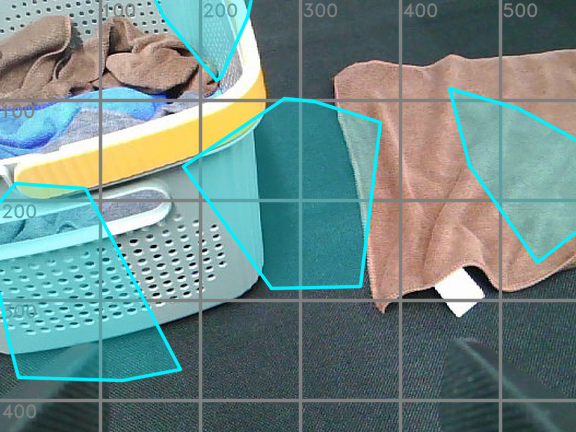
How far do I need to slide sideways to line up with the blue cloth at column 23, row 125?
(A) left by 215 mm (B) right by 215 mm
(A) left by 215 mm
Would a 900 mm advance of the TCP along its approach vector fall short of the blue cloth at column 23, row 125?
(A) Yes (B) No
(B) No
